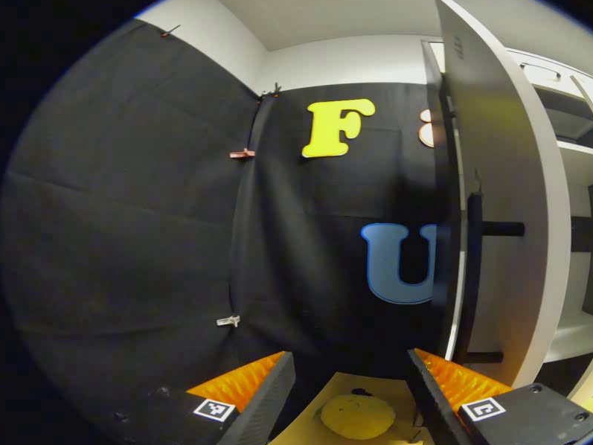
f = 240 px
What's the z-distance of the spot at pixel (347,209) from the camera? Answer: The camera is 86 centimeters from the spot at pixel (347,209).
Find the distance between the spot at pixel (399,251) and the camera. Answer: About 77 centimeters.
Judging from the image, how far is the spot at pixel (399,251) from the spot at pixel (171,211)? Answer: The distance is about 77 centimeters.
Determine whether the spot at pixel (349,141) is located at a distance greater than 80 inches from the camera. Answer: Nope
